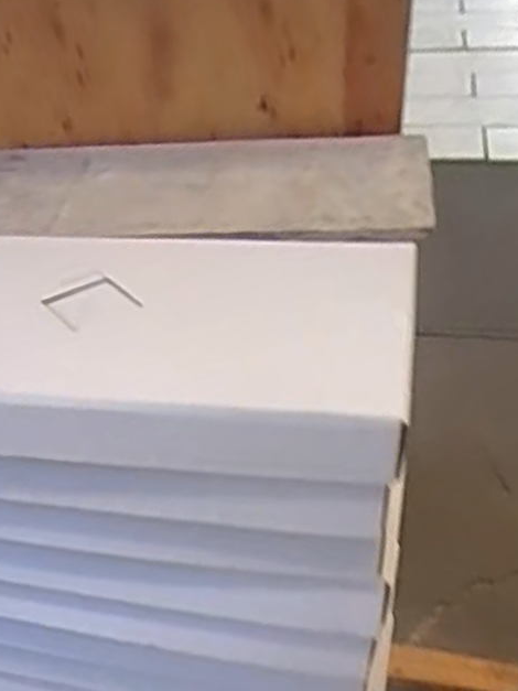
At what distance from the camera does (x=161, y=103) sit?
4.337 ft

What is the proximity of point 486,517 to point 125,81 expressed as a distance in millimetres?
961

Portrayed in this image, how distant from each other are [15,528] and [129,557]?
12.1cm

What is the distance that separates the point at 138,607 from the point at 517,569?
0.843 m

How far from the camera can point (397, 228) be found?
3.514 ft

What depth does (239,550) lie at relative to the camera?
822 mm

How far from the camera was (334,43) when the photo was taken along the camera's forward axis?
1.242 m

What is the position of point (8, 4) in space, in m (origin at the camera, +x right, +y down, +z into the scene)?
(-0.337, -0.451, 1.189)

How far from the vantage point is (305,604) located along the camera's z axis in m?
0.851

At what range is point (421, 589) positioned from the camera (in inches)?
57.20

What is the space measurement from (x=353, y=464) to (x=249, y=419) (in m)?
0.093

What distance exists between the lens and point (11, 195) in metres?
1.203

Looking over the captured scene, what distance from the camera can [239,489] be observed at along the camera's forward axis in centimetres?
77.3

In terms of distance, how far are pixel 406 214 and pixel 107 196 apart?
382mm

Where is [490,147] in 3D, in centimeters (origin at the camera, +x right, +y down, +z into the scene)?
(65.8, -56.6, 276.9)

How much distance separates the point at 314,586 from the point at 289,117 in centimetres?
73.4

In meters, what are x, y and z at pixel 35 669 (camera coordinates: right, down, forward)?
(-0.276, 0.402, 1.036)

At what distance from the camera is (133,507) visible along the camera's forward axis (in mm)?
806
